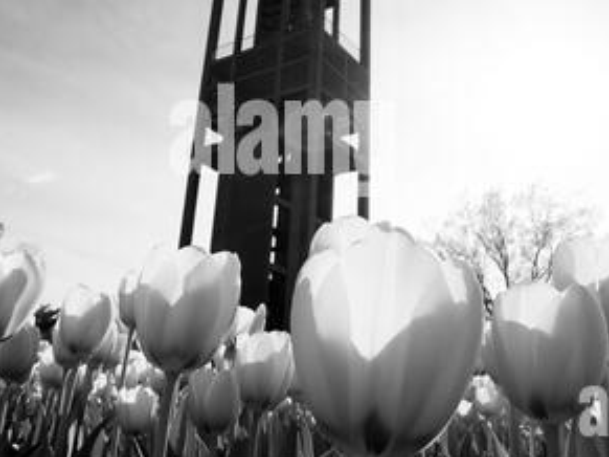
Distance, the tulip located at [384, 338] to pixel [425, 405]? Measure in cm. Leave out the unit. 2.2
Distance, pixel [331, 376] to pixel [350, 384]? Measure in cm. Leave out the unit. 0.6
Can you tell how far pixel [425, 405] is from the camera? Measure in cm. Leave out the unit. 20.4
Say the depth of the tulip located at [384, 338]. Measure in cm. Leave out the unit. 20.7
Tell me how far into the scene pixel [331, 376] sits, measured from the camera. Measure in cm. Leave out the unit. 20.9
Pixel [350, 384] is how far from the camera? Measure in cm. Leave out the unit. 20.7
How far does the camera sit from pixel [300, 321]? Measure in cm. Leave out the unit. 21.4
